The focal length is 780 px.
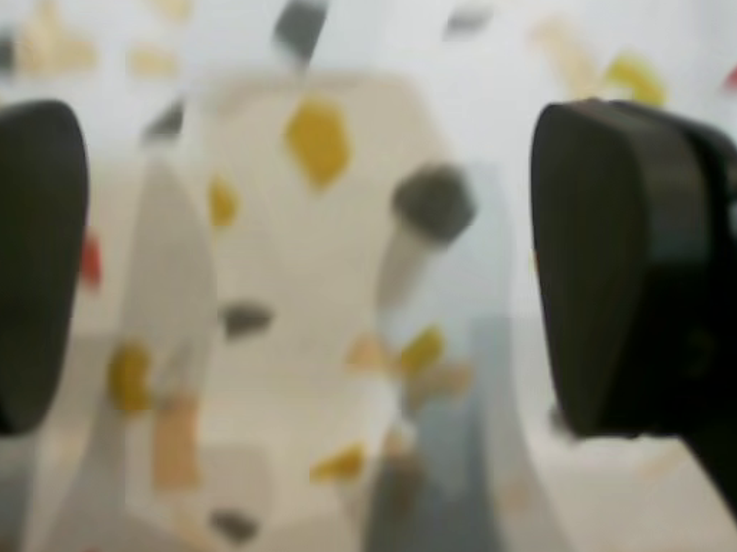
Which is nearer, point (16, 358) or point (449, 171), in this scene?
point (16, 358)

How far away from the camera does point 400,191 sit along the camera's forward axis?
0.455 feet

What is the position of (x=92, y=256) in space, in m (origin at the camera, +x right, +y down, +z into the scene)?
(-0.049, -0.004, 0.137)

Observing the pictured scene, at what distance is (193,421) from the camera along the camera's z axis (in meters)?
0.143

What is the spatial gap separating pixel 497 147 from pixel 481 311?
0.029 meters

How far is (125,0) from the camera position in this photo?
130 millimetres

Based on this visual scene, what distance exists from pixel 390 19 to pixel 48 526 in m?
0.109

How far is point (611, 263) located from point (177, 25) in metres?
0.087

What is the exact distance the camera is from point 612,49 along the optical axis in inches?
5.38

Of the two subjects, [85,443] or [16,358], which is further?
[85,443]

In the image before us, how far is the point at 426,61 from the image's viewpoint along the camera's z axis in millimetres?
135

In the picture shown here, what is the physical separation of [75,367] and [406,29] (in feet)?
0.276

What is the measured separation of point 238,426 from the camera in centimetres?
14.3

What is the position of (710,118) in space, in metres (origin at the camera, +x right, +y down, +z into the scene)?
(0.060, -0.028, 0.140)

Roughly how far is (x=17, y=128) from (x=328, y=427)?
0.080m

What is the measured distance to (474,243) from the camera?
0.141 meters

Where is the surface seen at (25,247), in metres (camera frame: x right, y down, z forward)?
(-0.039, -0.003, 0.087)

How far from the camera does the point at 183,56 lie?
13.2 cm

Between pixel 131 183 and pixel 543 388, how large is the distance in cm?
8.2

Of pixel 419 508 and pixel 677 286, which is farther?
pixel 419 508

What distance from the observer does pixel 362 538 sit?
146mm
